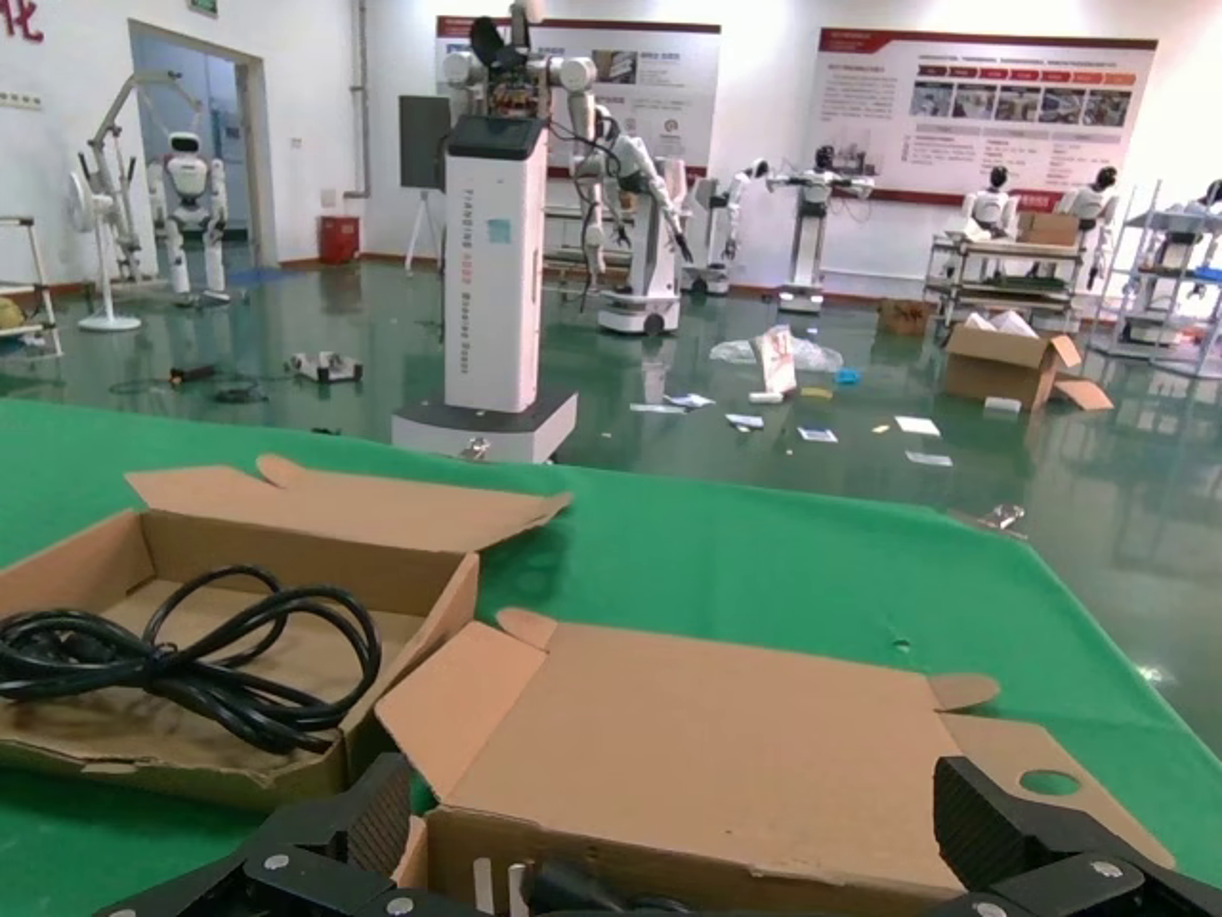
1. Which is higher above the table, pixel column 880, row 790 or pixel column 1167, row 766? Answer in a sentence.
The one that's higher is pixel column 880, row 790.
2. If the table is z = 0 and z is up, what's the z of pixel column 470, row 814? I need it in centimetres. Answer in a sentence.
Measured up from the table, pixel column 470, row 814 is at 5.6 centimetres.
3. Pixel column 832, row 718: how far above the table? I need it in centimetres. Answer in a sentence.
Relative to the table, the height of pixel column 832, row 718 is 2.2 centimetres.
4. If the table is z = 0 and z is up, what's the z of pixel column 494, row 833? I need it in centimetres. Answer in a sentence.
Pixel column 494, row 833 is 5.2 centimetres above the table.
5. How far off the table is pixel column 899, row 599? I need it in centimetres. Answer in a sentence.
Pixel column 899, row 599 is 0.0 centimetres above the table.
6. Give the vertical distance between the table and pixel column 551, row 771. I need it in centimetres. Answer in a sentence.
Measured up from the table, pixel column 551, row 771 is at 4.5 centimetres.
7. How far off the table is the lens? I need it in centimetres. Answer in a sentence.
The lens's height over the table is 28.4 centimetres.
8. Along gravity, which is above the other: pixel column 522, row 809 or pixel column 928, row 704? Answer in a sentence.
The one that's higher is pixel column 522, row 809.
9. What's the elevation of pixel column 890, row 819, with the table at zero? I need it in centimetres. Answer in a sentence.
Measured up from the table, pixel column 890, row 819 is at 3.9 centimetres.
